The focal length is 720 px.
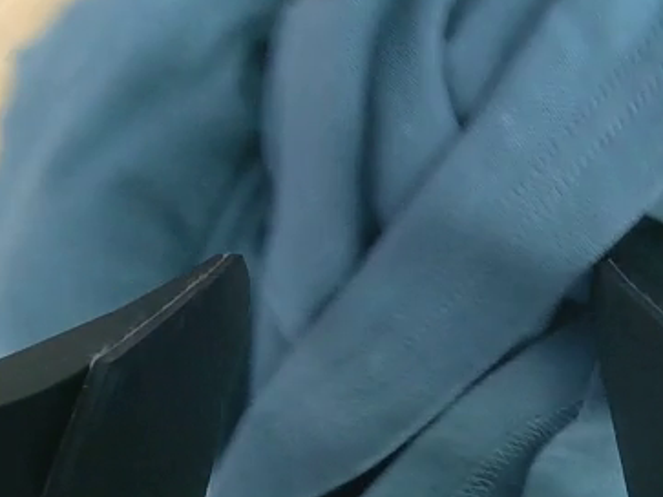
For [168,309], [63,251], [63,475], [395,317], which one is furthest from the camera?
[63,251]

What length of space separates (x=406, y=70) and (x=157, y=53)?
6.7cm

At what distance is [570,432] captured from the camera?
5.51 inches

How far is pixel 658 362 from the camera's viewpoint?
0.107m

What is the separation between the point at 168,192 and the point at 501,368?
0.091 metres

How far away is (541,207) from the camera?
0.424 feet

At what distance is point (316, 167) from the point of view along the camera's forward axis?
14.9 cm

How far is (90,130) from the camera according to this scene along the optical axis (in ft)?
0.577

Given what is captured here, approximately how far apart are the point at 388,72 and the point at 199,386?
68mm

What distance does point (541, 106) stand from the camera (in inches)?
4.98

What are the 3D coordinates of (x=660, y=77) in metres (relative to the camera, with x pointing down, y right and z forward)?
(-0.031, 0.059, 0.121)

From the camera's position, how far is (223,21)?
0.173 meters

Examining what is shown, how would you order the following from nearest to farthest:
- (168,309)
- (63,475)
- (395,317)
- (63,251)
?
(63,475) → (168,309) → (395,317) → (63,251)

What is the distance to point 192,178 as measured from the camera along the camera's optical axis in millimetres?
182

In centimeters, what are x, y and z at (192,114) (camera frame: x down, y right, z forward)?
(-3.3, -3.3, 17.7)

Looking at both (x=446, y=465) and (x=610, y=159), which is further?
(x=446, y=465)

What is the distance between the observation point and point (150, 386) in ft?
0.354

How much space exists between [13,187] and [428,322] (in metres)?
0.116

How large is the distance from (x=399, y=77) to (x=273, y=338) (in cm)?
6.9

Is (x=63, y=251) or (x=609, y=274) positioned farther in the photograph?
(x=63, y=251)

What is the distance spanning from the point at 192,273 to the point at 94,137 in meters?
0.058

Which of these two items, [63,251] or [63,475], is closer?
[63,475]

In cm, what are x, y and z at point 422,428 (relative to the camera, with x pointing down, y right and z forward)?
(3.6, 1.9, 14.7)
